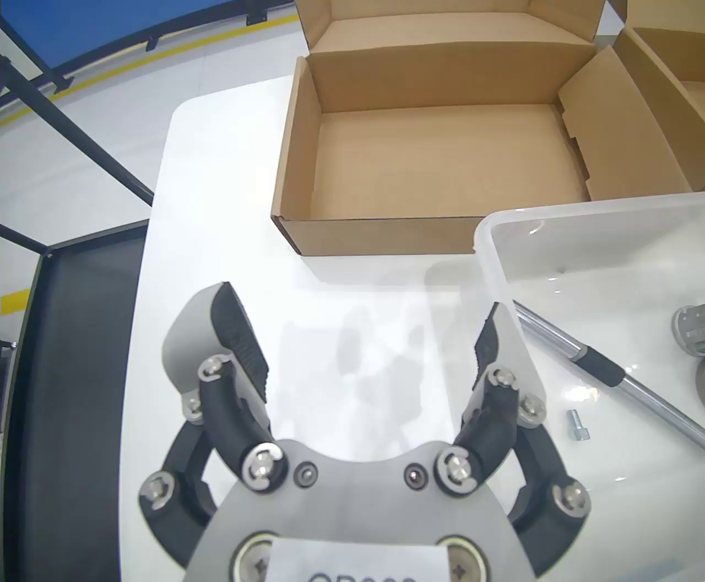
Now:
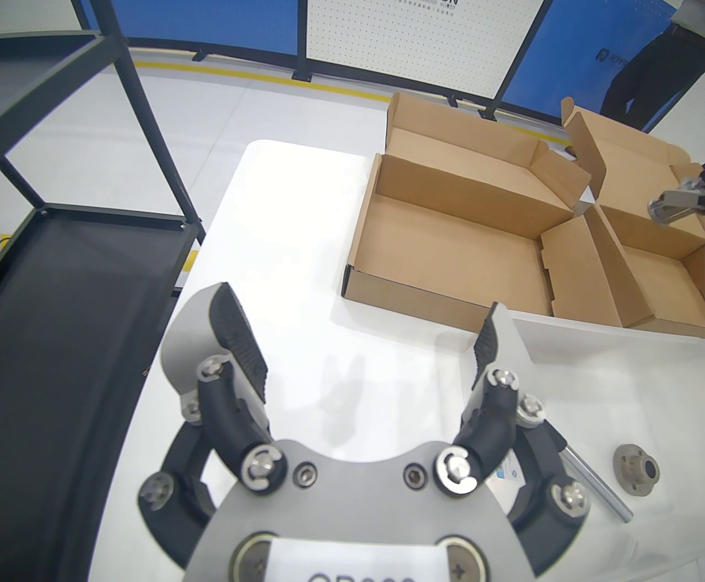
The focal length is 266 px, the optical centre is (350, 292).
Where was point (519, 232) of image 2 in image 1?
[527, 100]
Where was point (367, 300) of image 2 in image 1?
[328, 251]
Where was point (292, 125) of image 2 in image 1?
[260, 76]
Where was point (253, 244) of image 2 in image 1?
[197, 225]
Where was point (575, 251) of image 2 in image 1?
[606, 100]
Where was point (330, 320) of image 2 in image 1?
[292, 286]
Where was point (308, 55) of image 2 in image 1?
out of view
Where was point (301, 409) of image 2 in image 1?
[274, 395]
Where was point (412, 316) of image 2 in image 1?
[389, 254]
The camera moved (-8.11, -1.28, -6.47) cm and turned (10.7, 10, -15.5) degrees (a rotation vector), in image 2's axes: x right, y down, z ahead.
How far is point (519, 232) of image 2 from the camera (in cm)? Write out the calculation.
In image 1: (527, 100)
Lens distortion: too large to triangulate
Depth by eye ≈ 43.9 cm
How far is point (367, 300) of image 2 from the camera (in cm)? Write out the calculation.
In image 1: (328, 251)
Lens distortion: small
Corrected for the turn = (328, 251) rotated by (-10.7, -10, 15.5) degrees = (286, 289)
Parallax in x = 286 - 367 = -81 px
Pixels from centre = 286 - 350 = -64 px
Depth = (focal length · move right - pixels from centre · move ahead) / parallax = (266 · (-8.11) - (-64) · (-6.47)) / (-81) = (-2157.26 - 414.08) / (-81) = -2571.34 / (-81) = 31.7 cm
